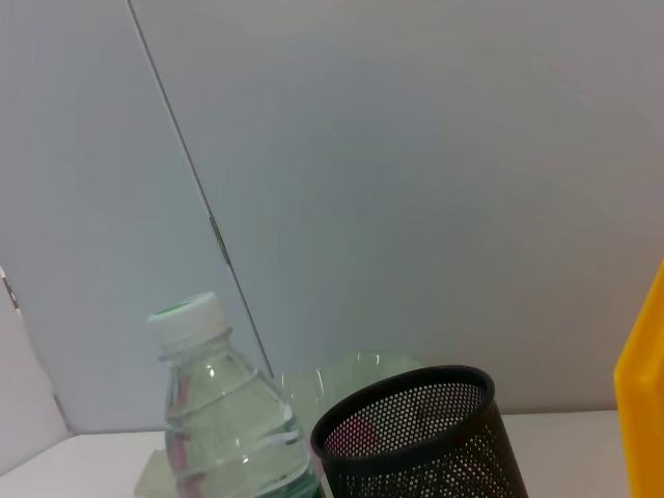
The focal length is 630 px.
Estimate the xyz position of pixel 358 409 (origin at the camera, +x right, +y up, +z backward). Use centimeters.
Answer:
(0.9, -7.7, -30.5)

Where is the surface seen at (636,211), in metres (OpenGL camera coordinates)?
(0.178, 0.024, -0.379)

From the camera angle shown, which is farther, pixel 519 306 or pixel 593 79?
pixel 519 306

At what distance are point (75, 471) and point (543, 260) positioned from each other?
548mm

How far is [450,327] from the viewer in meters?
0.473

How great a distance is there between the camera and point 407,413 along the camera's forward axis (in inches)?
12.15

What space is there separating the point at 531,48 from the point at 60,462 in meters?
0.674

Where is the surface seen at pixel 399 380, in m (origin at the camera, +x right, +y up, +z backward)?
(0.030, -0.064, -0.310)

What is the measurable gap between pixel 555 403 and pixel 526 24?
0.254 m

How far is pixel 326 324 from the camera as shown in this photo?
539mm

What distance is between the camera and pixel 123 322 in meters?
0.698

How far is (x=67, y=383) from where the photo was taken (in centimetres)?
80.4

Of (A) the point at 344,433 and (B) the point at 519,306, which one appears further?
(B) the point at 519,306

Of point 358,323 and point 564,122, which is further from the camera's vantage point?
point 358,323

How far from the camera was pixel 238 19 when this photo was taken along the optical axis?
49.1 centimetres

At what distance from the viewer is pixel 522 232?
16.57 inches

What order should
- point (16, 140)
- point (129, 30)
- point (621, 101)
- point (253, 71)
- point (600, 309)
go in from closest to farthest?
point (621, 101) → point (600, 309) → point (253, 71) → point (129, 30) → point (16, 140)

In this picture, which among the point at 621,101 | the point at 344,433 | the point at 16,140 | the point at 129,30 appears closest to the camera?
the point at 344,433

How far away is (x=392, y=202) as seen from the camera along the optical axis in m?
0.467

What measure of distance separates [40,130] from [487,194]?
49.2 centimetres

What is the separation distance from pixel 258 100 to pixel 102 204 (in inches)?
9.74

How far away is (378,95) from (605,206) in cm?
16.9

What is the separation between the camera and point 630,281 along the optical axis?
39.4cm
